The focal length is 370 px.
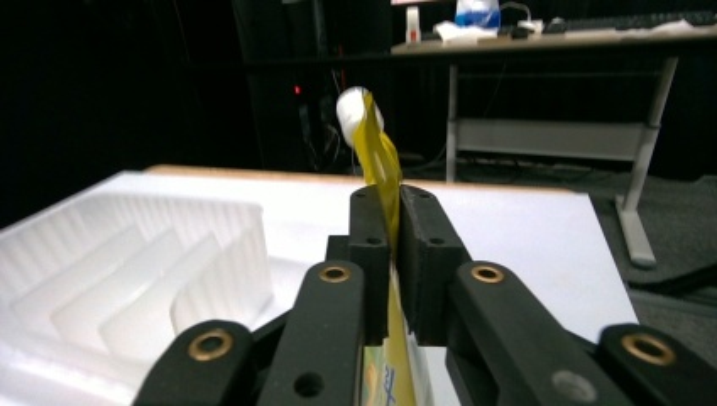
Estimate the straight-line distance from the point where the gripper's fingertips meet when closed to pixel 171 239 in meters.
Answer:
0.320

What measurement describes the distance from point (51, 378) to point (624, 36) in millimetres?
1338

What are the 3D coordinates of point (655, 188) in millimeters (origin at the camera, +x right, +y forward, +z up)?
(1395, 1710, 66)

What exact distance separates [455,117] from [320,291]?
5.541ft

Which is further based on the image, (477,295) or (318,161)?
(318,161)

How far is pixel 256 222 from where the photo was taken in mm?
305

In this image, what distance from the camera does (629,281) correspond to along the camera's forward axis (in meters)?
1.213

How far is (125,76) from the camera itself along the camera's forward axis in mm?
1348

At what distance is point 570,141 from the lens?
155.4 cm

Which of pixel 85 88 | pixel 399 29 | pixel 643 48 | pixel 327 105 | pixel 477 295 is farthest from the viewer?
pixel 327 105

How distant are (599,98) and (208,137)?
1700mm

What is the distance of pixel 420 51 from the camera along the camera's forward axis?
1113 millimetres

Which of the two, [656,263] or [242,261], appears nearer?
[242,261]

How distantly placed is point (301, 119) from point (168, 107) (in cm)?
61.6

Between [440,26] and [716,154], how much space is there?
56.42 inches

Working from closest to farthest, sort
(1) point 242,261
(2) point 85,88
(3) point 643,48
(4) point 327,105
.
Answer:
1. (1) point 242,261
2. (3) point 643,48
3. (2) point 85,88
4. (4) point 327,105

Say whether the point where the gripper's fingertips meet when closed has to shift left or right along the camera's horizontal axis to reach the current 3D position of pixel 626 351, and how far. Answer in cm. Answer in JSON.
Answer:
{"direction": "right", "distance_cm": 3.1}

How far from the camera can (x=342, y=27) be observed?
195.5cm

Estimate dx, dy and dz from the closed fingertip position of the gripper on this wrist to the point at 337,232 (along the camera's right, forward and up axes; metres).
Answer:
(-0.033, 0.323, -0.029)

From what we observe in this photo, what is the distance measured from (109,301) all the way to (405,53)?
3.425ft

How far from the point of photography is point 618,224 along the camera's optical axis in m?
1.494

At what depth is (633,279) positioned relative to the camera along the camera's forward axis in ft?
3.997

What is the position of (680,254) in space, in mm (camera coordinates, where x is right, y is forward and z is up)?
(1157, 1308, -186)

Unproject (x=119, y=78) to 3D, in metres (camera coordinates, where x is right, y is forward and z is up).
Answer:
(-0.869, 1.328, 0.452)

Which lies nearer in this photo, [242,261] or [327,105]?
[242,261]

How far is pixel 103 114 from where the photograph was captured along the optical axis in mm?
1296

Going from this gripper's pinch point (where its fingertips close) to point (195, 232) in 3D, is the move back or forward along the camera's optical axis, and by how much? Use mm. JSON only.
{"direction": "forward", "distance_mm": 244}
